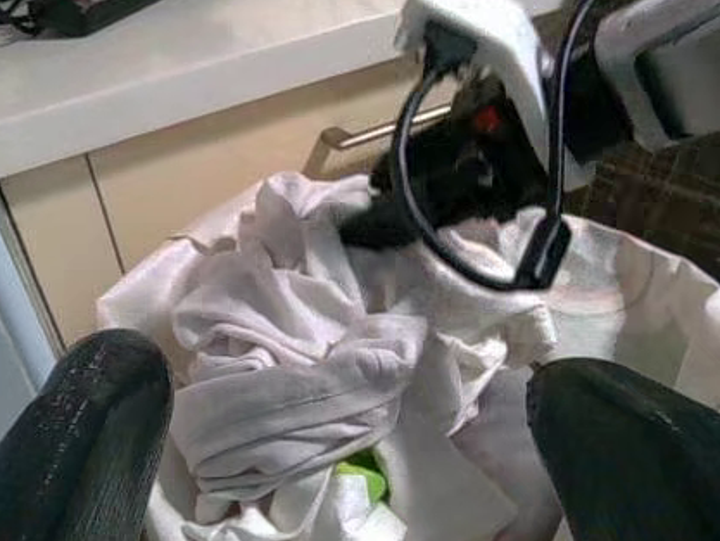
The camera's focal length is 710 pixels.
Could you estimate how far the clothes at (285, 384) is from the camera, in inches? 12.0 in
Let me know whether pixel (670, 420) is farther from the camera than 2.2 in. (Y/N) Y
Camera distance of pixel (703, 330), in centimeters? 35.4 cm
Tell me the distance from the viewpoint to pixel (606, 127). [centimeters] 29.9 cm
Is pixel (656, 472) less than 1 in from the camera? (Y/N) N
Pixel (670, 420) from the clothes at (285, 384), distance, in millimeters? 240 mm
